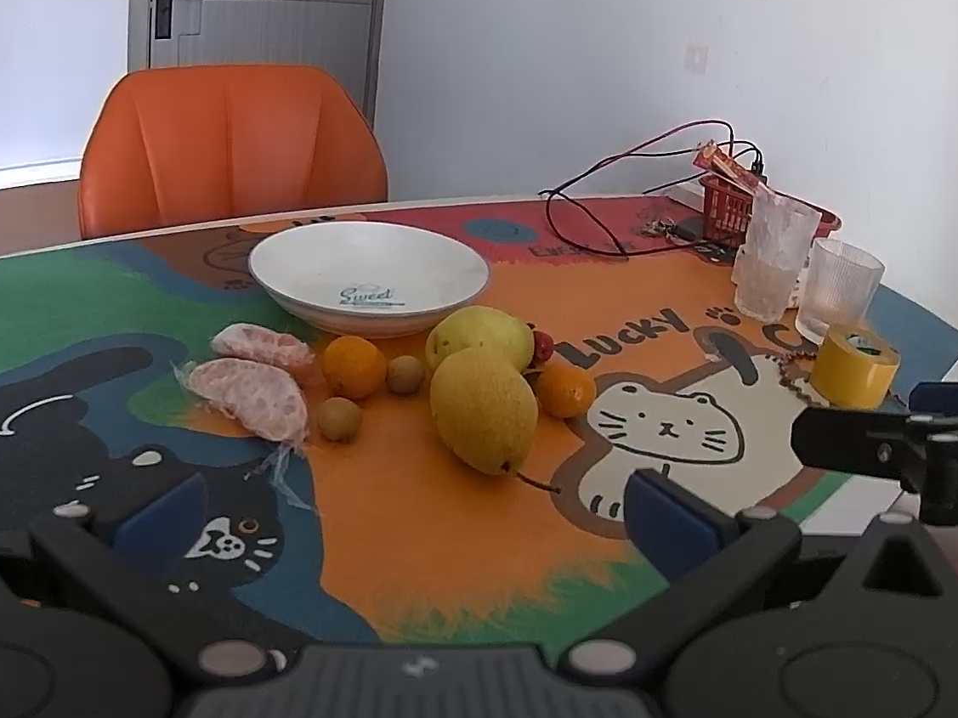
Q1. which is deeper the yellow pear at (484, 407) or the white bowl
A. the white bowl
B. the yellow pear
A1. A

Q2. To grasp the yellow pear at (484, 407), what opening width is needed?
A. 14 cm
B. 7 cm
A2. B

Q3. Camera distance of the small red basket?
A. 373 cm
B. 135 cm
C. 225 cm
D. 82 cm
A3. D

